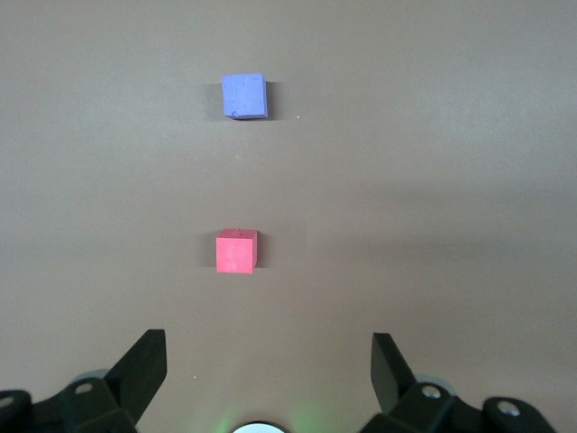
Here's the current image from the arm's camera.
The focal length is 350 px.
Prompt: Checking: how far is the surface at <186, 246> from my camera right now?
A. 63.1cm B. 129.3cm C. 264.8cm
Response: A

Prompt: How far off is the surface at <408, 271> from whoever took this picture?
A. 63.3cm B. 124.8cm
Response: A

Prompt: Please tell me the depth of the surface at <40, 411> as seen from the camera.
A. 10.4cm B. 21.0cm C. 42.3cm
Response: A

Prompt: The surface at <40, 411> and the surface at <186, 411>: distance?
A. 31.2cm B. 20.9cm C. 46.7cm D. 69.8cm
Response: D

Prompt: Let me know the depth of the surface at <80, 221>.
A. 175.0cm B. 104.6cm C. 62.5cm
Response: C

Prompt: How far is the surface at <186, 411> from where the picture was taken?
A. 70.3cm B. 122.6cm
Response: A

